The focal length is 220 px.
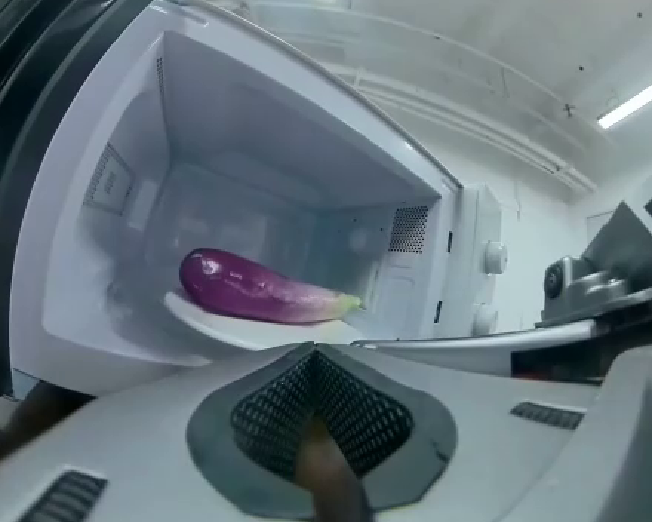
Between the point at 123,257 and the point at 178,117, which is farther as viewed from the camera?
the point at 123,257

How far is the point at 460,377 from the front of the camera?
69 mm

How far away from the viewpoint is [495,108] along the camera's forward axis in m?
1.938

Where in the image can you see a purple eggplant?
(263, 288)

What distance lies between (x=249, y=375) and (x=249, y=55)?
0.551 feet

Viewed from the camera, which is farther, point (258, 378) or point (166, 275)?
point (166, 275)

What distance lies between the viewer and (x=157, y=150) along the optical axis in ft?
0.651

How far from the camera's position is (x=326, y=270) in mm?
352

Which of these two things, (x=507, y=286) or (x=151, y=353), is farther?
(x=507, y=286)

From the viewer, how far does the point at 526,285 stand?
232.5 cm

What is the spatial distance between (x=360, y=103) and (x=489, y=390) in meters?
0.187

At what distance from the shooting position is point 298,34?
1674mm

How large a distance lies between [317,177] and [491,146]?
116.86 inches

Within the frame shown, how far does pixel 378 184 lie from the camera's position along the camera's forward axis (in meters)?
0.230

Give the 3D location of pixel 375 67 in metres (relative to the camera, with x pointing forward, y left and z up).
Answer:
(1.895, -0.569, 2.111)

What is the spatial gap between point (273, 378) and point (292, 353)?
0.022 m

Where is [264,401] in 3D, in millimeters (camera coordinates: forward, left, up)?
(72, 21, -49)

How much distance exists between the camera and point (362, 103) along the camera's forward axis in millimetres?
146
